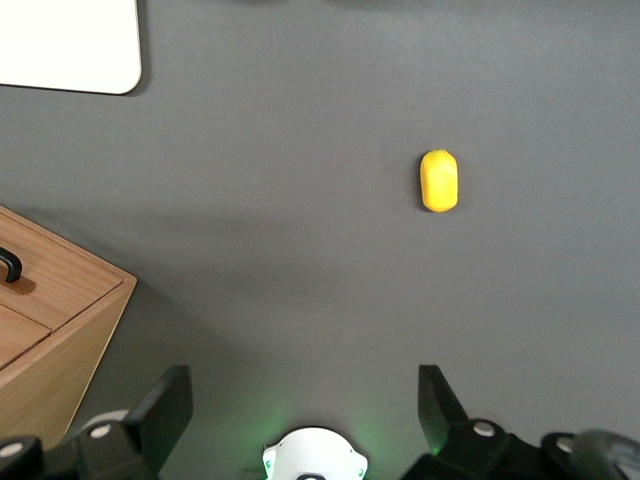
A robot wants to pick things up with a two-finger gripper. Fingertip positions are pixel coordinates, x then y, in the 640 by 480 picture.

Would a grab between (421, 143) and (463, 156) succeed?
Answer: No

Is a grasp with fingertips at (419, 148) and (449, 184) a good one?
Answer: No

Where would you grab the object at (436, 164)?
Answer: [[411, 181], [459, 176]]

